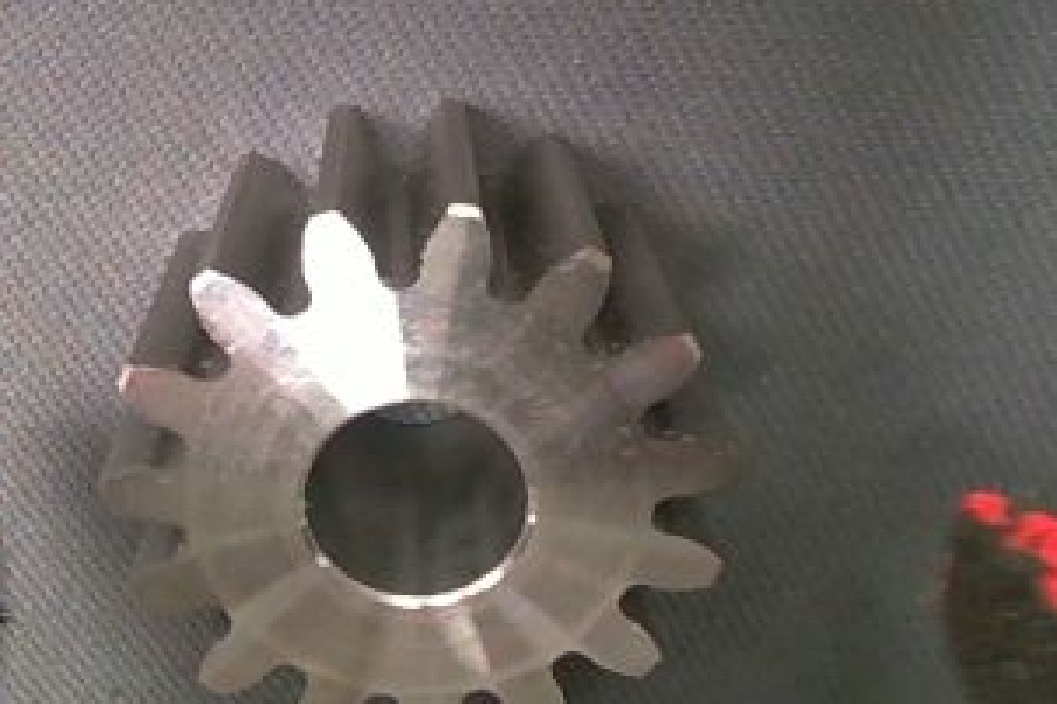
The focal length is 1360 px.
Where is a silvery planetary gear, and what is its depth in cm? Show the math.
Position in the image: (397, 457)
Edges: (133, 588), (673, 298)
Span in the image = √((673 - 133)² + (588 - 298)²) = 613 px
True span ≈ 4.2 cm
Distance = focal length · true span / span in the image = 1360 · 4.2 / 613 = 9.3 cm
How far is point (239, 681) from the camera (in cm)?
9.6
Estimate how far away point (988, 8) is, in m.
0.103
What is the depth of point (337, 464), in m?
0.099
